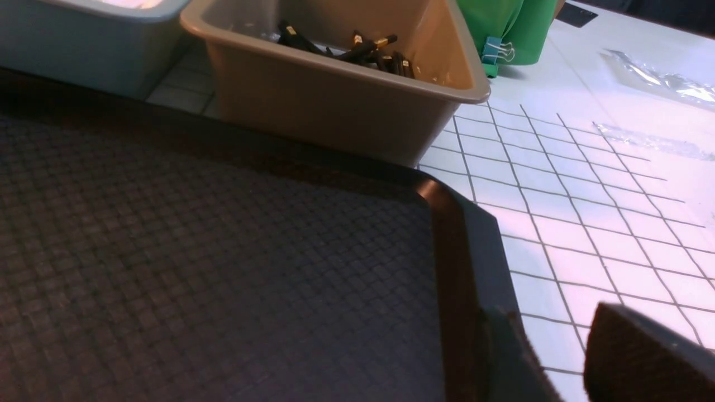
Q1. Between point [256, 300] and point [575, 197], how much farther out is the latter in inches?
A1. 7.9

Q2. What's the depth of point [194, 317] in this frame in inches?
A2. 10.2

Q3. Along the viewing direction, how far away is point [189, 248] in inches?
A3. 11.7

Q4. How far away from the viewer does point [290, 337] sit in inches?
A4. 10.4

